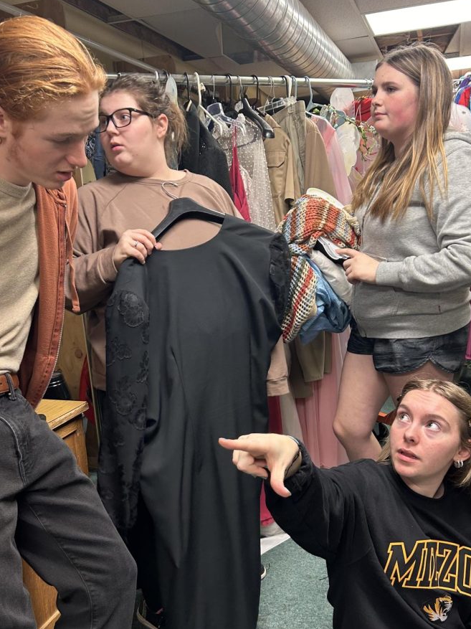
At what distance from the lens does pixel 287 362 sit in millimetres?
2551

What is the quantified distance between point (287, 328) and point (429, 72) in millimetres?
802

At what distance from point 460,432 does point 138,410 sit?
744 millimetres

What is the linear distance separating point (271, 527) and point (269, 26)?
9.65 feet

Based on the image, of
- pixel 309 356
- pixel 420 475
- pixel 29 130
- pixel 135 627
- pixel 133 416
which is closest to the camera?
pixel 29 130

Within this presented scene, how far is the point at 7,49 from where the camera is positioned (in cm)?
106

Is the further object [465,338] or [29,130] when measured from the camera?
[465,338]

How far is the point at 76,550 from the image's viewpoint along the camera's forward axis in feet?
3.92

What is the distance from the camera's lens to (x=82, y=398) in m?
3.23

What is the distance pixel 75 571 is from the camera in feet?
3.92

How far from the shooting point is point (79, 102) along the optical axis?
1.10 metres

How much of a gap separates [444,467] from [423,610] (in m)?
0.29

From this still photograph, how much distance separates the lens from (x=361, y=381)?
190cm

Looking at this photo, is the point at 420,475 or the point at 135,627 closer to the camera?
the point at 420,475

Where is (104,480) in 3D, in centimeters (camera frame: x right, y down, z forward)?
(-32, 41, 162)

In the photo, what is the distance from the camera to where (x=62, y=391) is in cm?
285

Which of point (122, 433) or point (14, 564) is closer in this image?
point (14, 564)

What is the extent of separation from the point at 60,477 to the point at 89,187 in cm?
91

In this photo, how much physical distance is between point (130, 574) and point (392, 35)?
5.94 m

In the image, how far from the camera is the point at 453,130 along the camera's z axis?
1.82 meters

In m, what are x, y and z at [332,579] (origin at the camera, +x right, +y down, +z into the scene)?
(0.20, 0.54, 1.33)

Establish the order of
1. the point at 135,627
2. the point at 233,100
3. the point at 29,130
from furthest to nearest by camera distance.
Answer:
the point at 233,100
the point at 135,627
the point at 29,130

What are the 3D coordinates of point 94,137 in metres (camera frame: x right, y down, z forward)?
(-0.50, -0.62, 2.37)
